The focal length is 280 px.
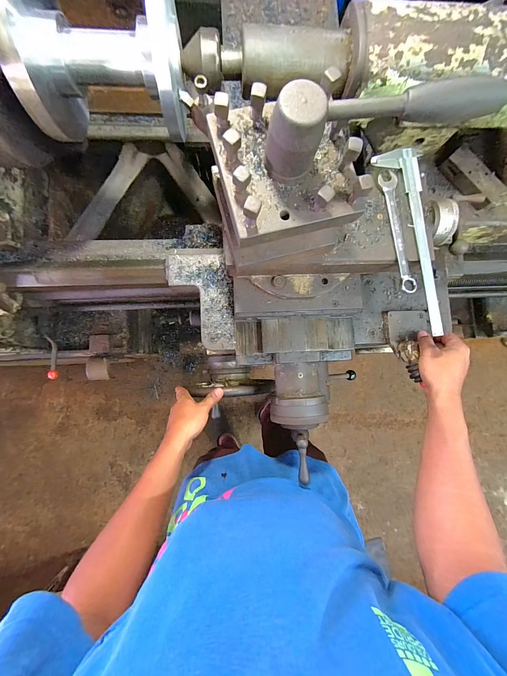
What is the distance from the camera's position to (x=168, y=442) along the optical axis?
46.1 cm

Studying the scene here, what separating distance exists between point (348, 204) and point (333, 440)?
133.2cm

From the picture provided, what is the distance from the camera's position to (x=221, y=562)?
0.288 meters

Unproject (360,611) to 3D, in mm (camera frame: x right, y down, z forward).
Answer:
(94, 238, 244)

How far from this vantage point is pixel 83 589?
34.6 cm

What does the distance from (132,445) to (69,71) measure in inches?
54.15

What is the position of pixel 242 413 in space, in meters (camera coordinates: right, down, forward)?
(-0.055, 0.376, 1.389)

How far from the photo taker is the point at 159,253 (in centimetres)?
56.0

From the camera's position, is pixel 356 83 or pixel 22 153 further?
pixel 22 153

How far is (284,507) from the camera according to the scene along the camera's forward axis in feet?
1.267

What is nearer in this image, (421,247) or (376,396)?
(421,247)

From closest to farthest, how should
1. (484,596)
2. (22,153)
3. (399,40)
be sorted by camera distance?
(484,596)
(399,40)
(22,153)

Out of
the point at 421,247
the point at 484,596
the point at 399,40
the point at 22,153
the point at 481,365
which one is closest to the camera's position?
the point at 484,596

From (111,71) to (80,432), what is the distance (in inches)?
56.84

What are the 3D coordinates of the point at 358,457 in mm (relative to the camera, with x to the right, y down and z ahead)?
(531, 604, 1417)

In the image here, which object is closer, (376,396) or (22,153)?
(22,153)

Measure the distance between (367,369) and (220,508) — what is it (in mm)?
1235

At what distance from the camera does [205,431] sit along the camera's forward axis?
4.509 ft

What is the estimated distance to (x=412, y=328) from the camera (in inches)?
20.55

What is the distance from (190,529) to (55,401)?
1.319 m

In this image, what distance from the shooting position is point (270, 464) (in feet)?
1.976

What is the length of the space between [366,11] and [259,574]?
2.010ft

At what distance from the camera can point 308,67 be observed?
0.340 m
